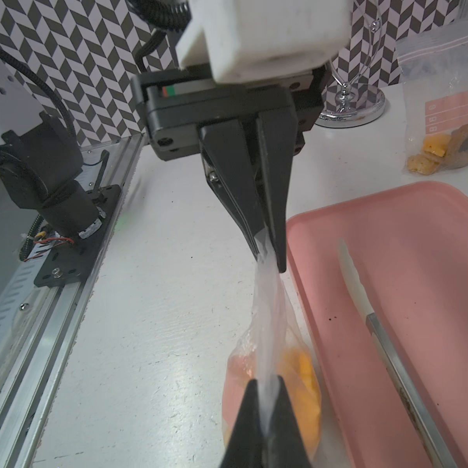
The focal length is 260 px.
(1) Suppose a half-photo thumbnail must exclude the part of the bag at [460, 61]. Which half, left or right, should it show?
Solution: left
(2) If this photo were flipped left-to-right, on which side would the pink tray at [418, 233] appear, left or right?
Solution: left
